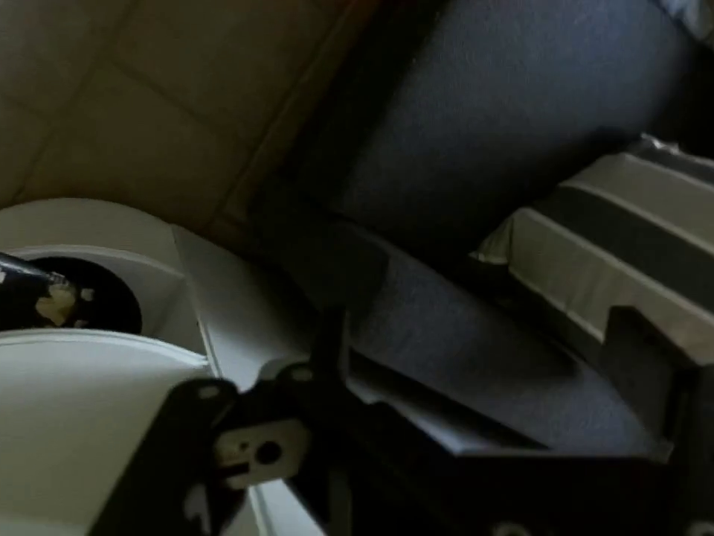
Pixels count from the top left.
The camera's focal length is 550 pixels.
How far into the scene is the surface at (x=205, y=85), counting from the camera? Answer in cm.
95.8
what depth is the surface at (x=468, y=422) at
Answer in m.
0.746
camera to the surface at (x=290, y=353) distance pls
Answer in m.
0.690
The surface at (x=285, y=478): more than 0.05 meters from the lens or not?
yes
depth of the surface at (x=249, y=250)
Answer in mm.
1083
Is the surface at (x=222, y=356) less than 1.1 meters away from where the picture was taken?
yes
